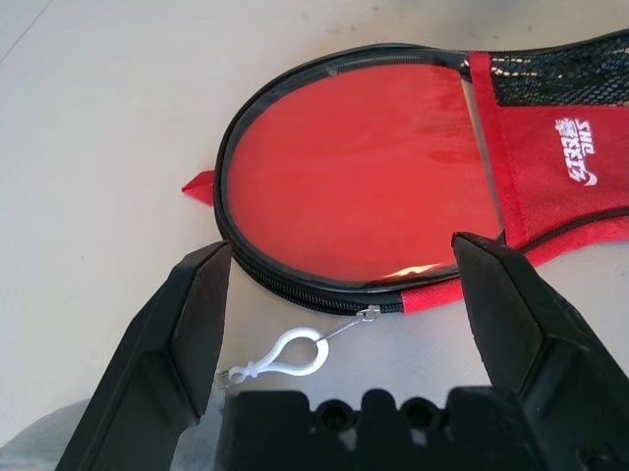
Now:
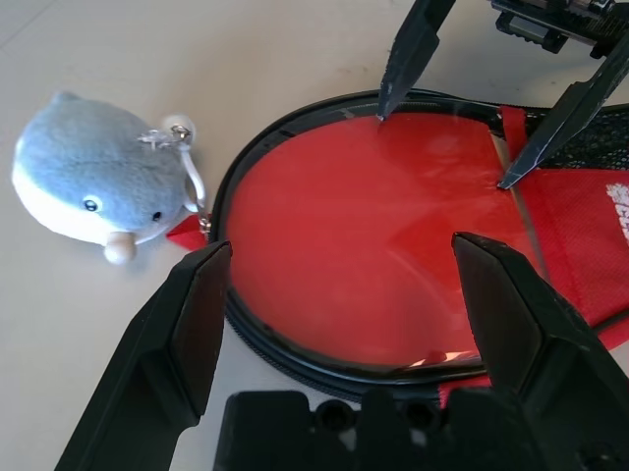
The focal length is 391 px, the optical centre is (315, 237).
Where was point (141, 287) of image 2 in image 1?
[165, 226]
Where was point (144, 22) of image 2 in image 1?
out of view
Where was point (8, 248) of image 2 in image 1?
[59, 203]
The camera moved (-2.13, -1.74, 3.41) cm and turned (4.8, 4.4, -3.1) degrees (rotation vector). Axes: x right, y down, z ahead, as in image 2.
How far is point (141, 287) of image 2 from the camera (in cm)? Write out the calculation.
Match in image 1: (165, 226)
Lens distortion: small
With the camera's turn undone = (165, 226) rotated by (-4.8, -4.4, 3.1) degrees = (129, 250)
Shift in y = 250 - 287 = -37 px
Pixels from centre = 250 - 237 = 13 px
Depth = (focal length × move down - pixels from centre × move ahead) / shift = (391 × (-1.74) - 13 × 3.41) / (-37) = (-680.34 - 44.33) / (-37) = -724.67 / (-37) = 19.6 cm
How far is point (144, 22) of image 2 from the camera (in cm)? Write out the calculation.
Match in image 1: out of view, so can't triangulate
Depth by eye ≈ 33.1 cm
